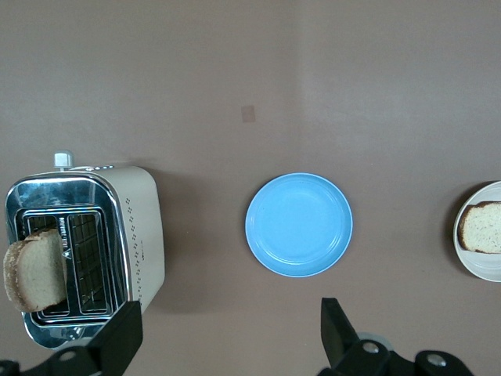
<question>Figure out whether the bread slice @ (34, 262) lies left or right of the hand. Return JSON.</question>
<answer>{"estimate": "left"}</answer>
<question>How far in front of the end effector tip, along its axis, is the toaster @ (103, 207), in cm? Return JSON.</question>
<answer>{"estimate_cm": 23}</answer>
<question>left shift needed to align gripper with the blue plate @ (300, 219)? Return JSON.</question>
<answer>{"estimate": false}</answer>
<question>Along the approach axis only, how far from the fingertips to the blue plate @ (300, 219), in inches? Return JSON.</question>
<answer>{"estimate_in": 16}</answer>
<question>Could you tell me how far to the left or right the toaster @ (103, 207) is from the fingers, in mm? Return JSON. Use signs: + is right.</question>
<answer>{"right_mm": -184}</answer>
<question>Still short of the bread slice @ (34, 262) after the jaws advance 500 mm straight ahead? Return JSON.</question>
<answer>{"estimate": false}</answer>
